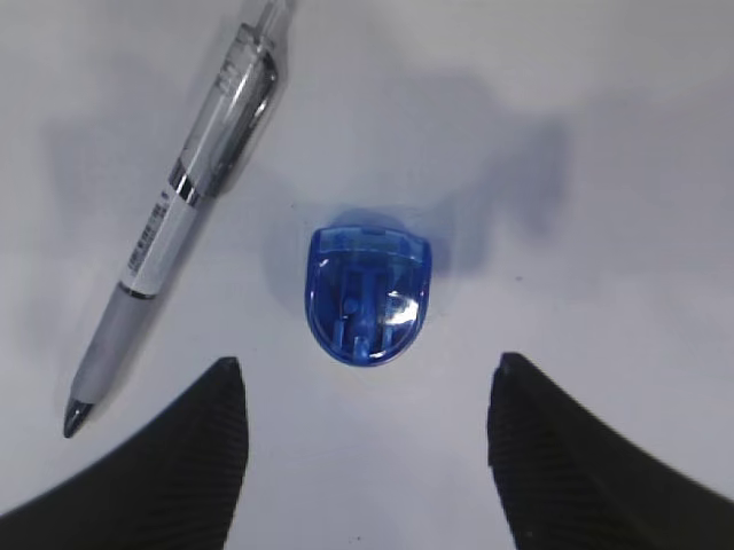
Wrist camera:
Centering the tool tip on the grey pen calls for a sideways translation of 2.0 in to the left.
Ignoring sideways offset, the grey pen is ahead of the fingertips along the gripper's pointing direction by 2.3 in.
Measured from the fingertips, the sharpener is 1.8 in away.
